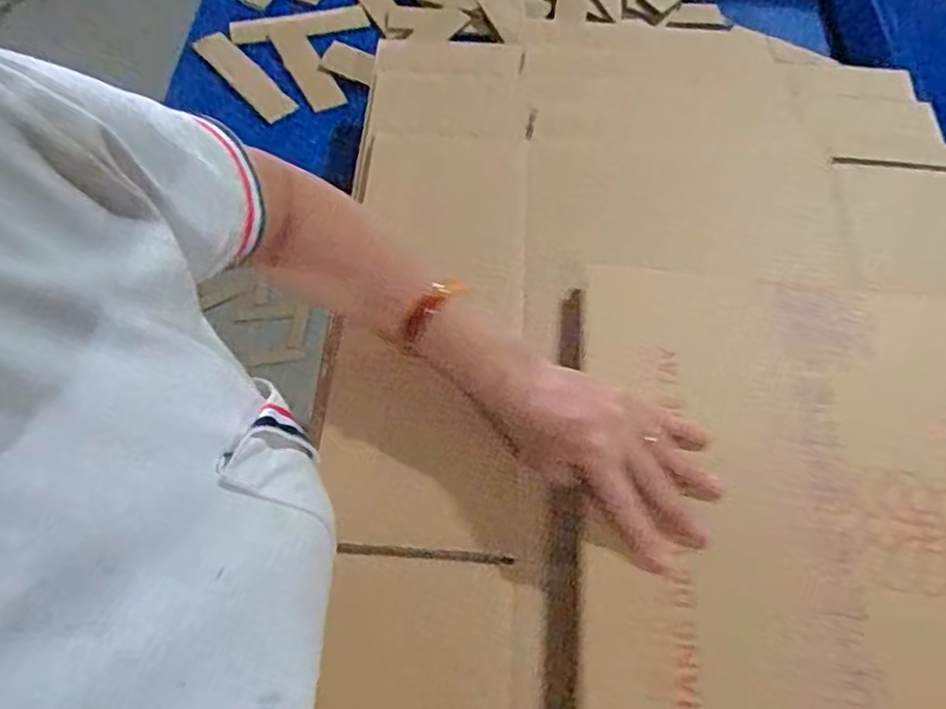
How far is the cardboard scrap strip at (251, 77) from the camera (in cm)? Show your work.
Edge pixels: (204, 37), (286, 116)
True size ~ 12.8 cm
Size in pixels = sqrt((286 - 204)**2 + (116 - 37)**2) = 114 px
Focal length ~ 700 px
Distance from the camera = focal length * true size / size in pixels = 700 * 12.8 / 114 = 78.6 cm
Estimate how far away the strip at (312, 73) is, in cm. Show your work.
Edge pixels: (279, 25), (334, 108)
True size ~ 11.4 cm
Size in pixels = sqrt((334 - 279)**2 + (108 - 25)**2) = 100 px
Distance from the camera = focal length * true size / size in pixels = 700 * 11.4 / 100 = 79.8 cm
